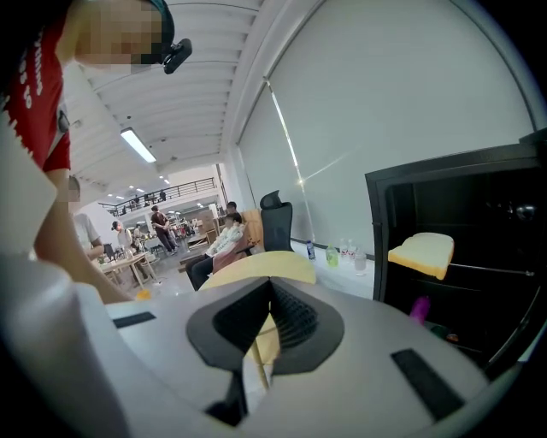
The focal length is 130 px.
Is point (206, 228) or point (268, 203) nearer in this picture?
point (268, 203)

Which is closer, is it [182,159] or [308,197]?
[308,197]

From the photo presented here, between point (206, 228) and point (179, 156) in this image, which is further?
point (206, 228)

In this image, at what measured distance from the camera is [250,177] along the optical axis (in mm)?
2610

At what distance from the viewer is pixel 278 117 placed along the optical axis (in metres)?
1.294

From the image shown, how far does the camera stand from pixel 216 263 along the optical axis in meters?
1.492

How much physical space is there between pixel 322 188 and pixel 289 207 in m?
0.348

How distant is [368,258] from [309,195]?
2.553 feet

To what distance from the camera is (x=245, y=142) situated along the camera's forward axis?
7.679 ft

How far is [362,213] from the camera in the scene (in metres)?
0.809

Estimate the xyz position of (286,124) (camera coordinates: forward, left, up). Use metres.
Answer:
(1.217, -0.170, 0.968)

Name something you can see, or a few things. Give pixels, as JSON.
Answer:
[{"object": "toast", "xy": [421, 251]}]

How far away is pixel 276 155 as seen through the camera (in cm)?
157.1

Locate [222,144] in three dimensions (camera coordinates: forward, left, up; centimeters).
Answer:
(296.0, 123.2, 180.8)

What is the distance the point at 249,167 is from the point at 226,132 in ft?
3.290

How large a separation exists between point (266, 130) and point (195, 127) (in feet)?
5.355

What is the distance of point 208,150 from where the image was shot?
3.170m

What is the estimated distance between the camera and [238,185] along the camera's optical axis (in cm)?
277.7
